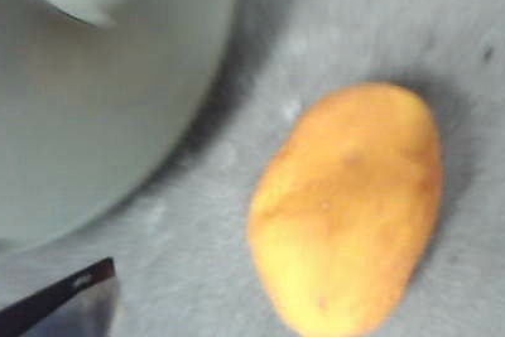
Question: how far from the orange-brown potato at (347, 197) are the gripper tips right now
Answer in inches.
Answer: 2.1

